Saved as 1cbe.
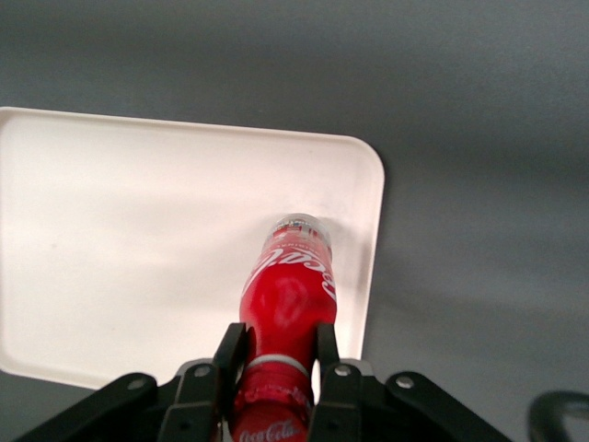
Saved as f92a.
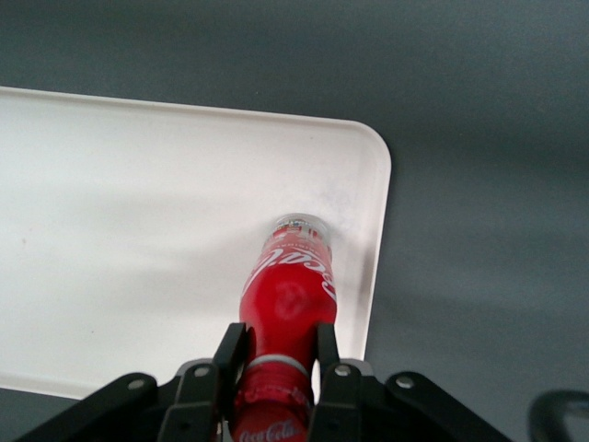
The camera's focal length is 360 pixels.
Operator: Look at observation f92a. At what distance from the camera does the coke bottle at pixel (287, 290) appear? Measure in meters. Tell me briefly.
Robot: It's 0.159m away.
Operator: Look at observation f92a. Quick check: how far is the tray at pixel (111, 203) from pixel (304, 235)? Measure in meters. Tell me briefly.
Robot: The distance is about 0.175m.
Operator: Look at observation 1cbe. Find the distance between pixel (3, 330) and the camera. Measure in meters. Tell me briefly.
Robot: I'd say 0.361m.
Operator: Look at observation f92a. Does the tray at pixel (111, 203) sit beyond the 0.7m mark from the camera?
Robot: No
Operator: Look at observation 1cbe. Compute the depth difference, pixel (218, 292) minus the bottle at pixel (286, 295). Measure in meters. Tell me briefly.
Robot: Estimated 0.173m.
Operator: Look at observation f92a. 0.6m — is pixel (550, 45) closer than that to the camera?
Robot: Yes
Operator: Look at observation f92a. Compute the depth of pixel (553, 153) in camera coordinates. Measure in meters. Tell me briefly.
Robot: About 0.272m.
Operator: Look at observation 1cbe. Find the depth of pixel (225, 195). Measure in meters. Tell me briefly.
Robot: 0.317m from the camera.
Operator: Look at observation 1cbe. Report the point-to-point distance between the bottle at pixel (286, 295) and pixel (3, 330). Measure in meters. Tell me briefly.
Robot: About 0.370m apart.
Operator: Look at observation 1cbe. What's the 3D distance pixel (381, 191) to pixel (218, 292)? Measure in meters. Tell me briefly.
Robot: Looks like 0.174m.
